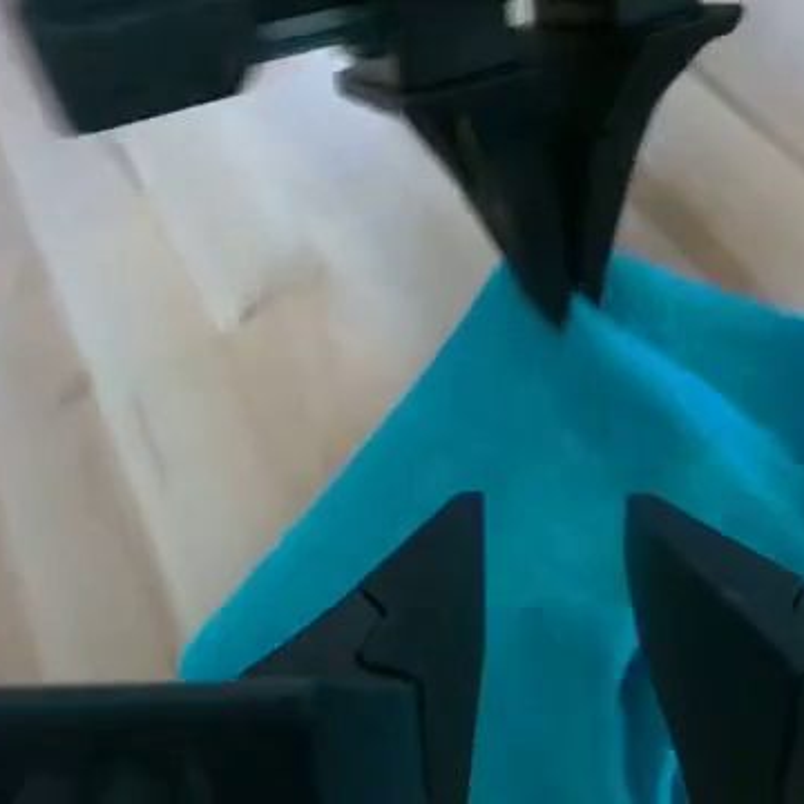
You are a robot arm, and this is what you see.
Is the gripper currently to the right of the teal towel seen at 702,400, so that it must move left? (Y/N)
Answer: N
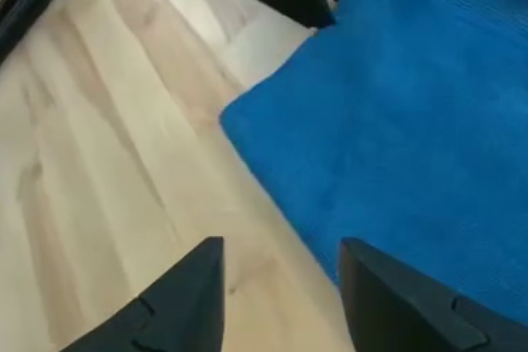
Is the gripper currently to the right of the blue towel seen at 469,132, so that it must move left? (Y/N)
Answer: N
